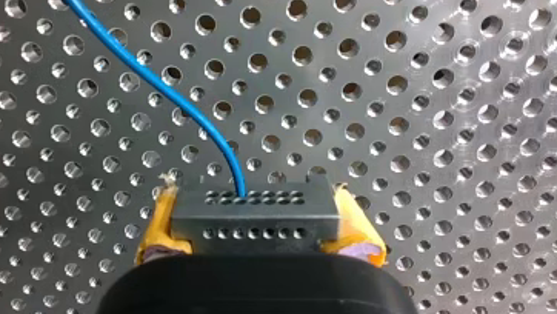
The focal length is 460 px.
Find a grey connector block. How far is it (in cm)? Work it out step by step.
Location: (279, 220)
Edge pixels: (171, 222), (337, 213)
Size in pixels = sqrt((337 - 171)^2 + (222 - 213)^2) = 166 px
True size: about 4.0 cm
Distance = focal length * true size / size in pixels = 460 * 4.0 / 166 = 11.1 cm
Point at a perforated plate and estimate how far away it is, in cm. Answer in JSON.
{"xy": [368, 57], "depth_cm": 20.5}
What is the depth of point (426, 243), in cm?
24.9
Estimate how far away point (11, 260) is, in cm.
26.0
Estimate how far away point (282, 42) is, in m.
0.205
